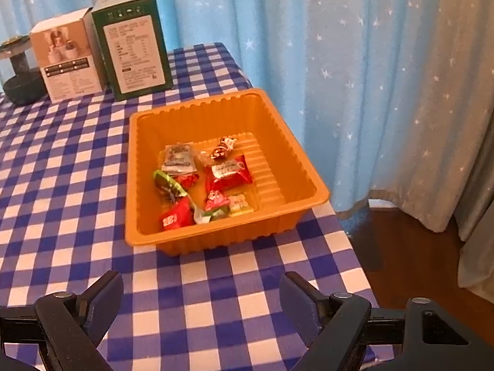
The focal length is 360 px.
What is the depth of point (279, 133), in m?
0.46
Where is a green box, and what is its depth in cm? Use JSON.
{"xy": [126, 18], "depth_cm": 61.6}
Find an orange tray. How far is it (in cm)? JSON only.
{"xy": [286, 187], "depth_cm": 44.1}
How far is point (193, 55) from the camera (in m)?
0.86
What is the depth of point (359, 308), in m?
0.08
